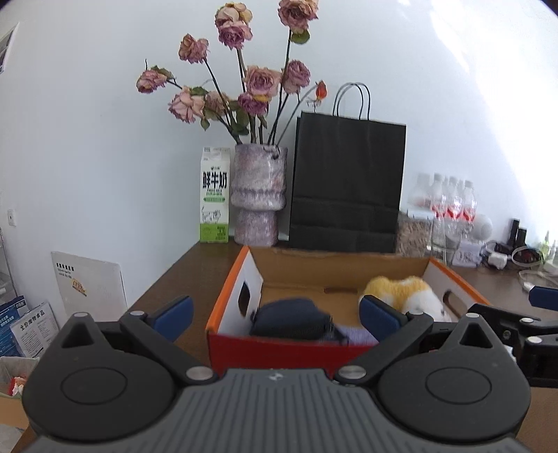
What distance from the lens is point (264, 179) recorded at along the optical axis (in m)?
0.574

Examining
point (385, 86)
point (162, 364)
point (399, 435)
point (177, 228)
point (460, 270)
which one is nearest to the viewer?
point (399, 435)

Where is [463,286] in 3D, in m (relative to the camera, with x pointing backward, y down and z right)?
(-0.305, 0.079, 0.273)

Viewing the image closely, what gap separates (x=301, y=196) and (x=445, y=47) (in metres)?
0.698

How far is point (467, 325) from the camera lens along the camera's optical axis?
74 mm

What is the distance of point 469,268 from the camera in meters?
0.554

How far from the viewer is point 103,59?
1.984 feet

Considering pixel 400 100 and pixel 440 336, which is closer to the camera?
pixel 440 336

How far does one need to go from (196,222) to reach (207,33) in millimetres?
580

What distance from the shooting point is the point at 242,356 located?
199 millimetres

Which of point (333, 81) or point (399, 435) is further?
point (333, 81)

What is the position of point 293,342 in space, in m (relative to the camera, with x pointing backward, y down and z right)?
(-0.196, 0.087, 0.013)

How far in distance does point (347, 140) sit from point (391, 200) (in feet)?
0.562

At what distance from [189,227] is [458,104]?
3.006 feet

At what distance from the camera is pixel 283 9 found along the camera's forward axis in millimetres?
319

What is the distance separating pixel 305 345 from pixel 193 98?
1.557 ft

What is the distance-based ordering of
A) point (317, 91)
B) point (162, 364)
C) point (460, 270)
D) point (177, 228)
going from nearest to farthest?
point (162, 364)
point (317, 91)
point (460, 270)
point (177, 228)

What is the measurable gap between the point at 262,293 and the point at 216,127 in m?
0.487

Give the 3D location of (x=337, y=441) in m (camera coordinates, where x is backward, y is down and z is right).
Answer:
(-0.037, 0.039, 0.012)

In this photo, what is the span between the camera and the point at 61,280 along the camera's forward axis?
844 mm

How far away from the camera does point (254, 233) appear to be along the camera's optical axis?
24.50 inches

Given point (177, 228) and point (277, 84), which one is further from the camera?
point (177, 228)

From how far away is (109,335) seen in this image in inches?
3.11
